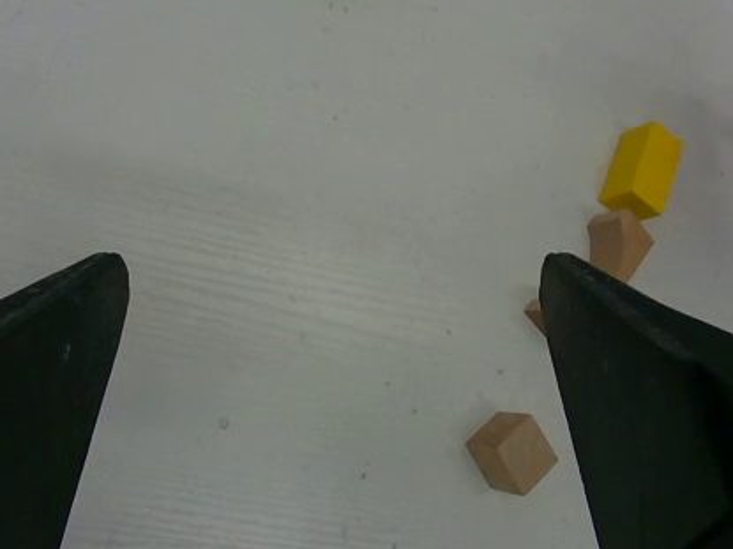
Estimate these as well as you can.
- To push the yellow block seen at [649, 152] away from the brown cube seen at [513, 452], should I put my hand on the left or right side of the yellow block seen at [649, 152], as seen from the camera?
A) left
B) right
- A)
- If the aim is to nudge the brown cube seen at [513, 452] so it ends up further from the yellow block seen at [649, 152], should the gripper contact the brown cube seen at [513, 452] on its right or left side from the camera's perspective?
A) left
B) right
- B)
